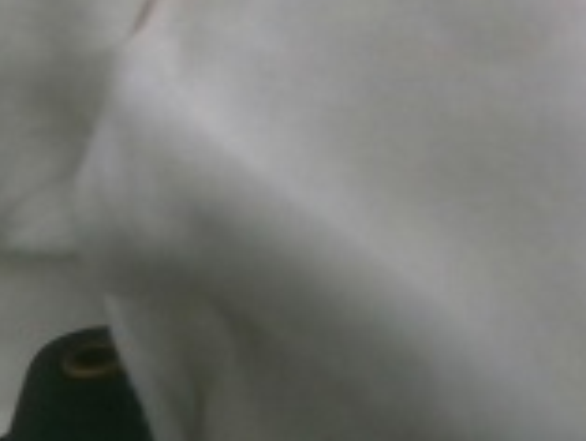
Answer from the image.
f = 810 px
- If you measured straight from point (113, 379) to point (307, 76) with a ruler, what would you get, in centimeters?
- 3.3 centimeters
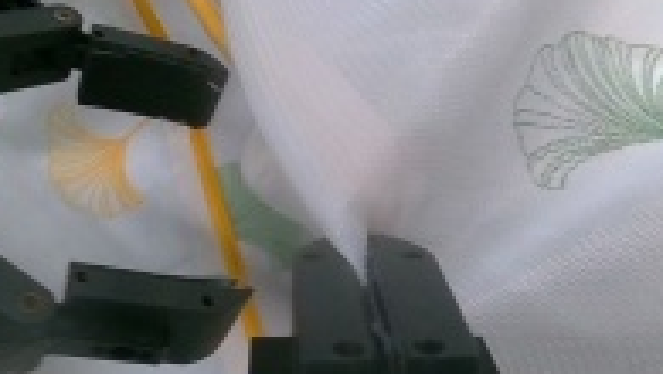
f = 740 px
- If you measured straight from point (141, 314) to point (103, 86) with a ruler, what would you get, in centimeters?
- 8.1 centimeters
